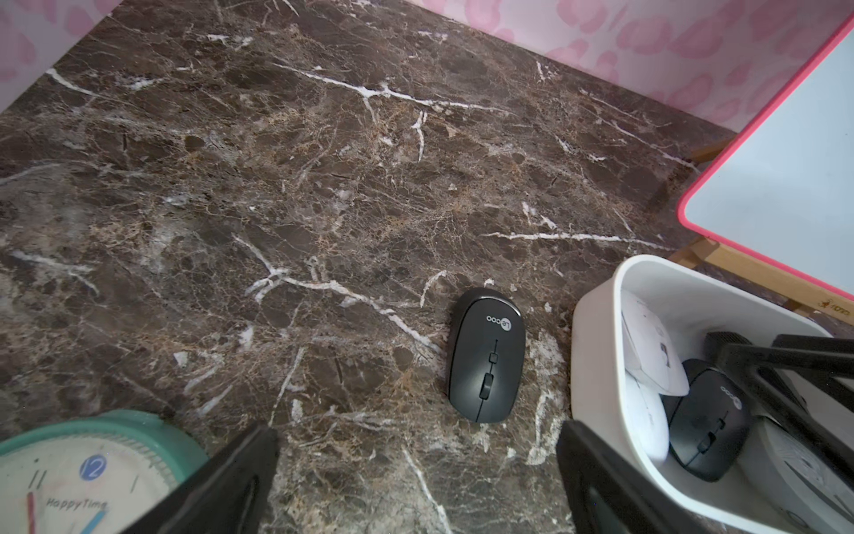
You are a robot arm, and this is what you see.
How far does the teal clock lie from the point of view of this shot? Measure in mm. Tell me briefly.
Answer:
The camera is 145 mm from the teal clock.
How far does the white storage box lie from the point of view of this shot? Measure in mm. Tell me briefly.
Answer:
The camera is 218 mm from the white storage box.
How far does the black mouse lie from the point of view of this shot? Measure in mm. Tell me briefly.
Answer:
The camera is 219 mm from the black mouse.
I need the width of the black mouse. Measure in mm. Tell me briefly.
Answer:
Around 59 mm across.
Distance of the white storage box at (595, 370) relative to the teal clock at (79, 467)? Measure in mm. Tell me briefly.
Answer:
I'd say 304 mm.
